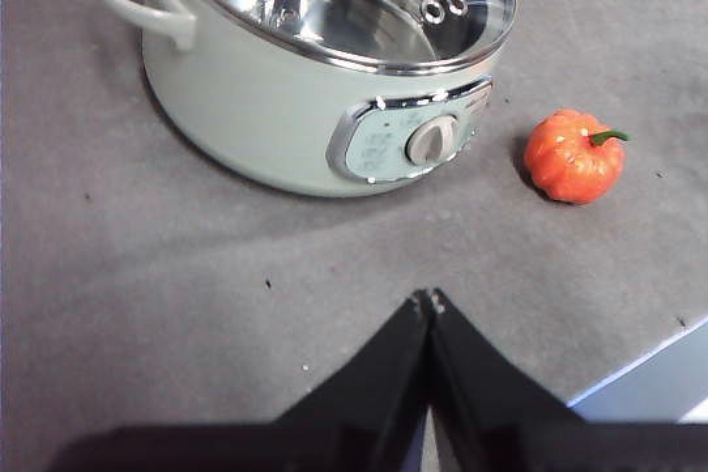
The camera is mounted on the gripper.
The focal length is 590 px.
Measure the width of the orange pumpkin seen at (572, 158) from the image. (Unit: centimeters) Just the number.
7.8
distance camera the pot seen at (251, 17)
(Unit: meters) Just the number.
0.312
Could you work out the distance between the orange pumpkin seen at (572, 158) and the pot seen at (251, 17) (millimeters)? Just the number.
272
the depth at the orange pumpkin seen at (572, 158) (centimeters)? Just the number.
47.5
